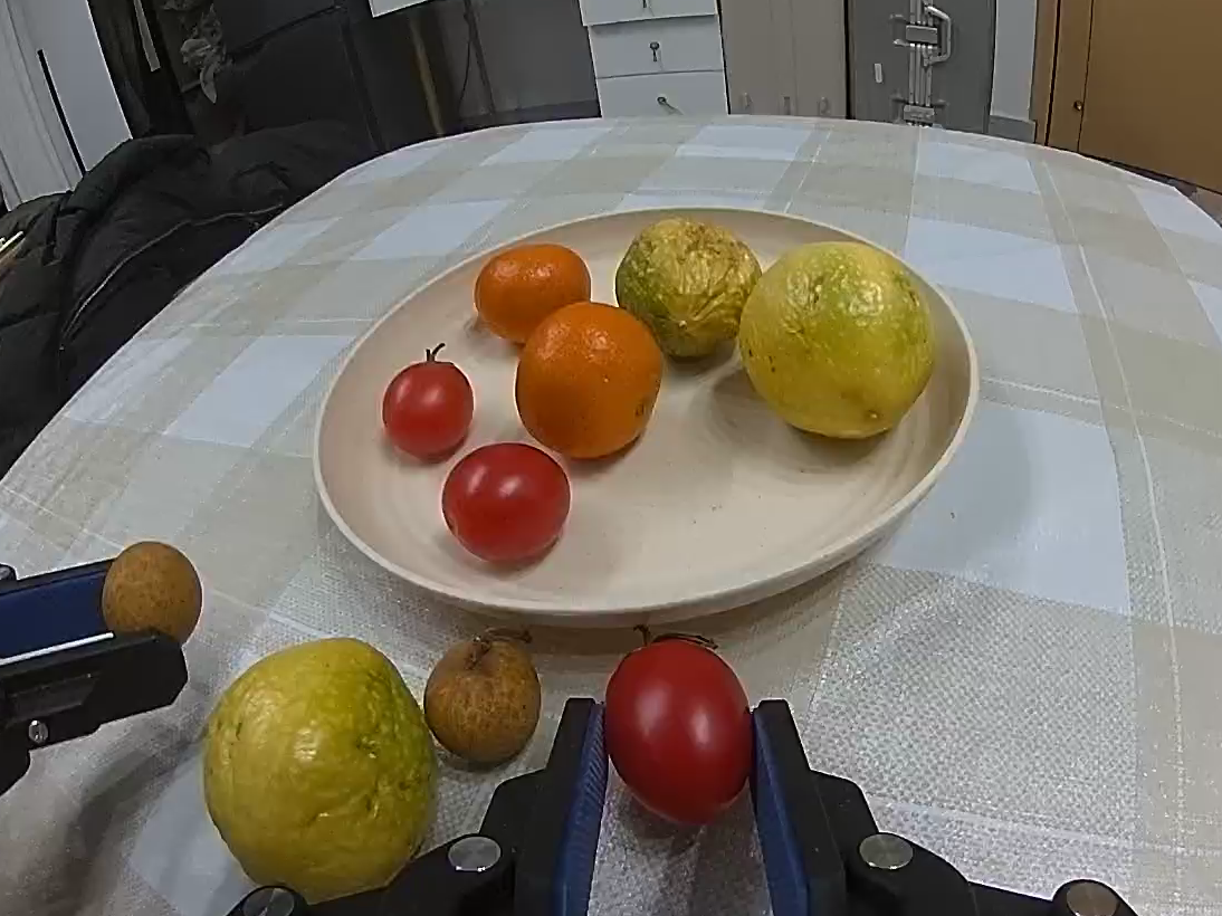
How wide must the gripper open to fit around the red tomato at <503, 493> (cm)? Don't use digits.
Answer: three centimetres
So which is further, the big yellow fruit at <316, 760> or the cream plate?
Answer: the cream plate
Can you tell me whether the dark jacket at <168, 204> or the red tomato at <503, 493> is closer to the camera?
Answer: the red tomato
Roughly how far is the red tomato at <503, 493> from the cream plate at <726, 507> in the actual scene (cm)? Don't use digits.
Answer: six centimetres
